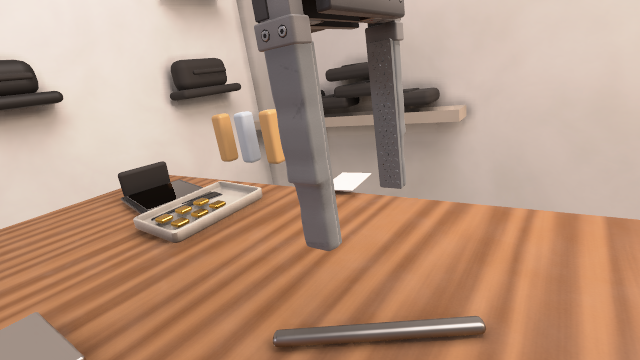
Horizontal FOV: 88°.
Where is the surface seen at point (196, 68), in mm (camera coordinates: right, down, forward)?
(-495, -447, 1325)

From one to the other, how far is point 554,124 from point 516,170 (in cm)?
18.4

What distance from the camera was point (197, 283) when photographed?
1.185 ft

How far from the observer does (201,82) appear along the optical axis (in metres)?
1.350

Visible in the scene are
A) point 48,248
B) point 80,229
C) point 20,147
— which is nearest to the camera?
point 48,248

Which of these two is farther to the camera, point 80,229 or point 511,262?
point 80,229

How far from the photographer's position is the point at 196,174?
58.04 inches

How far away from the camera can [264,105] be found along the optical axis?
5.618 ft

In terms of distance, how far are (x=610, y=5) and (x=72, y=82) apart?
5.258 ft

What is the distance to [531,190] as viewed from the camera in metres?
1.134

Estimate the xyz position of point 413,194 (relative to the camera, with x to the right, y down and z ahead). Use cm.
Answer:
(39.4, 6.1, 139.4)

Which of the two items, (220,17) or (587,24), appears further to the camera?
(220,17)

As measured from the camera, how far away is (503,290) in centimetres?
28.1

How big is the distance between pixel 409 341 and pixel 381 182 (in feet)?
0.392

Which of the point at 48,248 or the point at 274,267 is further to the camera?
the point at 48,248

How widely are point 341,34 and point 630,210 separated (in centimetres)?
114.3

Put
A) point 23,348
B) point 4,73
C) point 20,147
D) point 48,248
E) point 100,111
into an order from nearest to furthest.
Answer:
point 23,348
point 48,248
point 4,73
point 20,147
point 100,111

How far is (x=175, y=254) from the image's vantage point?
1.429ft

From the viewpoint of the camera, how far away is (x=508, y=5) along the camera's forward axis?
100.3 cm

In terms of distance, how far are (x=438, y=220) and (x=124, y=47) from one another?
50.47 inches

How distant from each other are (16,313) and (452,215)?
20.18 inches

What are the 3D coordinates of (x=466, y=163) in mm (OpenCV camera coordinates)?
(544, -61, 1228)

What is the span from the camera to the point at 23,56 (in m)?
0.981
